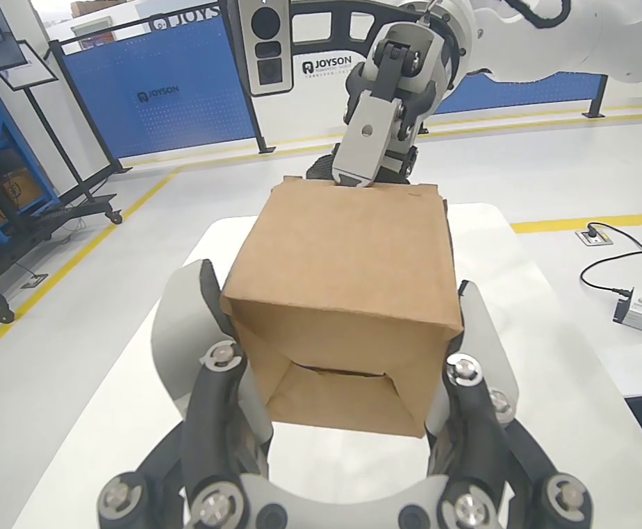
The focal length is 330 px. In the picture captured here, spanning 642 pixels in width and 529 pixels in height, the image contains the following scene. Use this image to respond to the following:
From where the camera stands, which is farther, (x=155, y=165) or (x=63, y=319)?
(x=155, y=165)

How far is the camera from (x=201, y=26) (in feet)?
8.615

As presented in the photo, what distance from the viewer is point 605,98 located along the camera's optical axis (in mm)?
2669

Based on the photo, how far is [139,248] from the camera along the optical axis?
2049 mm

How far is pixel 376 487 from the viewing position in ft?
0.885

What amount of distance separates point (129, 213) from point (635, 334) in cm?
295.8

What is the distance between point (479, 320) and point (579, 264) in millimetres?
1590

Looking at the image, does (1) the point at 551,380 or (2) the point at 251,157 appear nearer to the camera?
(1) the point at 551,380

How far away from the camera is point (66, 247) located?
2247mm

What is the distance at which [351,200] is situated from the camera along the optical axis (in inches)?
5.79

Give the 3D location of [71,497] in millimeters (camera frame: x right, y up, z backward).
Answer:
(-241, -222, -303)

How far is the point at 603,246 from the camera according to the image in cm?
135.8

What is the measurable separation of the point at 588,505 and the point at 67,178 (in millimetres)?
3637

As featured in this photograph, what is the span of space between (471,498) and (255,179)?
2.723 metres

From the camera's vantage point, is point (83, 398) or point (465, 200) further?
point (465, 200)

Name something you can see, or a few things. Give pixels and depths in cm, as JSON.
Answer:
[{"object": "brown carton", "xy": [346, 260], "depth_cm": 12.2}]

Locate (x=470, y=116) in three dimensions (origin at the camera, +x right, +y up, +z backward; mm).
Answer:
(1287, 1287, -2834)

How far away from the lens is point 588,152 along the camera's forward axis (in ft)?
6.863
